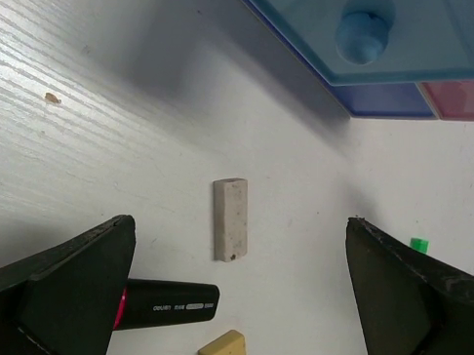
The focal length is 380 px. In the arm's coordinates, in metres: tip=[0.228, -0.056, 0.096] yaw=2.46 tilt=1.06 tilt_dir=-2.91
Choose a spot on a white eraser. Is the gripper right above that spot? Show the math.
White eraser: pixel (232, 190)
Where the gripper would land: (124, 199)
Error right in the image: about 0.070 m
Error up in the image: about -0.002 m
Image right, in the arm's axes = (cos(yaw), sin(yaw)) = (cos(2.46), sin(2.46)) = (-0.777, 0.630)
Image up, in the arm's axes = (-sin(yaw), cos(yaw)) = (-0.630, -0.777)
Move = error right * image right + error up * image up = 0.070 * (-0.777, 0.630) + (-0.002) * (-0.630, -0.777) = (-0.053, 0.046) m
Goal = tip + move = (0.228, -0.056) + (-0.053, 0.046) = (0.175, -0.010) m
Distance to move = sqrt((-0.053)^2 + 0.046^2) = 0.070 m
Lined up (within 0.02 m)? 0.070 >= 0.02, so no
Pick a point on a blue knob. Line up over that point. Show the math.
Blue knob: pixel (362, 34)
Where the gripper would land: (124, 199)
Error right in the image: about 0.025 m
Error up in the image: about 0.071 m
Image right, in the arm's axes = (cos(yaw), sin(yaw)) = (cos(2.46), sin(2.46)) = (-0.777, 0.630)
Image up, in the arm's axes = (-sin(yaw), cos(yaw)) = (-0.630, -0.777)
Move = error right * image right + error up * image up = 0.025 * (-0.777, 0.630) + 0.071 * (-0.630, -0.777) = (-0.064, -0.039) m
Goal = tip + move = (0.228, -0.056) + (-0.064, -0.039) = (0.164, -0.095) m
Distance to move = sqrt((-0.064)^2 + (-0.039)^2) = 0.075 m
Lined up before moving (within 0.02 m)? 0.075 >= 0.02, so no
